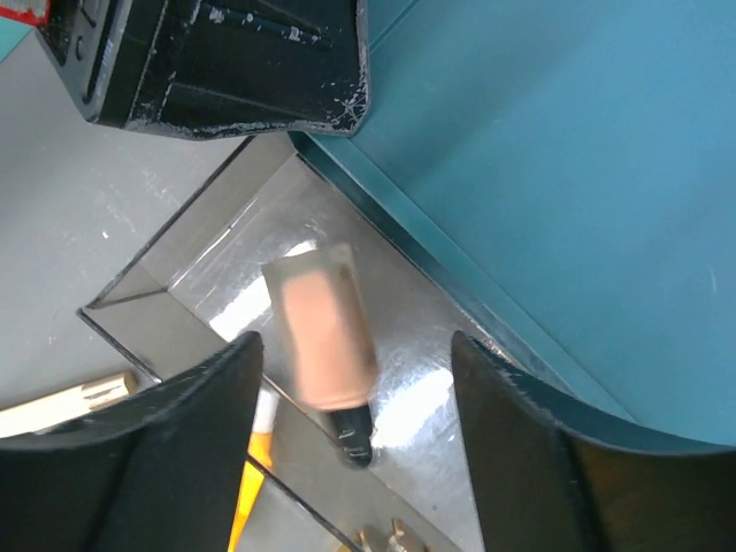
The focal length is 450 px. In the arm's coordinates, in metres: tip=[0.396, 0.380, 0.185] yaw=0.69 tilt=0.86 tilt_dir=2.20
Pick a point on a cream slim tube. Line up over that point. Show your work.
Cream slim tube: at (313, 290)
Spot straight below the gripper: (349, 323)
Error right in the picture ≈ -0.016 m
Error up in the picture ≈ 0.015 m
Picture right, in the arm's axes = (cos(yaw), sin(yaw)) = (cos(0.69), sin(0.69)) = (0.771, 0.637)
Picture up, in the arm's axes = (-sin(yaw), cos(yaw)) = (-0.637, 0.771)
Move = error right · picture right + error up · picture up = -0.016 · (0.771, 0.637) + 0.015 · (-0.637, 0.771) = (-0.022, 0.001) m
New position = tip + move = (0.396, 0.380) + (-0.022, 0.001) = (0.374, 0.381) m
Distance to move = √((-0.022)² + 0.001²) = 0.022 m
Already lined up (within 0.02 m)? 0.022 ≥ 0.02, so no
